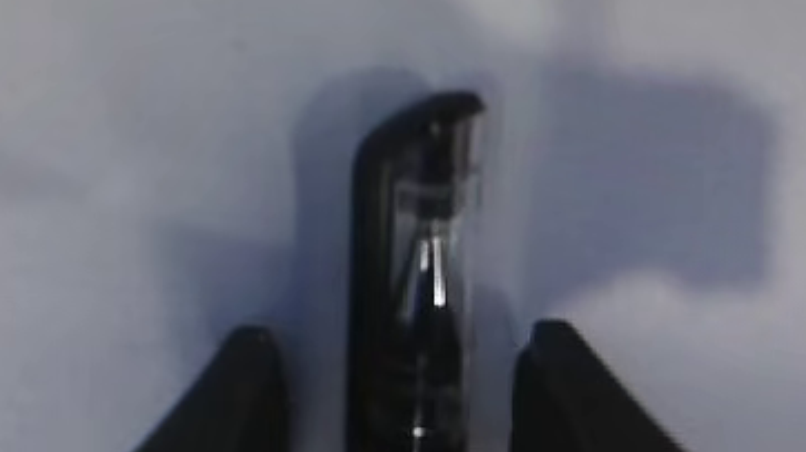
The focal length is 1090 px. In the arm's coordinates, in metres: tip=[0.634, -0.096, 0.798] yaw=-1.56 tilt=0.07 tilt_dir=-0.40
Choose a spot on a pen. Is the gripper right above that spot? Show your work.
Pen: pixel (415, 168)
Going straight down, the gripper lands at: (393, 356)
Gap right in the picture ≈ 0.002 m
Gap up in the picture ≈ 0.023 m
Picture right, in the arm's axes = (cos(yaw), sin(yaw)) = (cos(-1.56), sin(-1.56)) = (0.011, -1.000)
Picture up, in the arm's axes = (-sin(yaw), cos(yaw)) = (1.000, 0.011)
Move = gap right × picture right + gap up × picture up = 0.002 × (0.011, -1.000) + 0.023 × (1.000, 0.011) = (0.023, -0.002) m
Target = tip + move = (0.634, -0.096) + (0.023, -0.002) = (0.657, -0.098) m
Length of the move = √(0.023² + (-0.002)²) = 0.023 m
Lined up (within 0.02 m)? 0.023 ≥ 0.02, so no
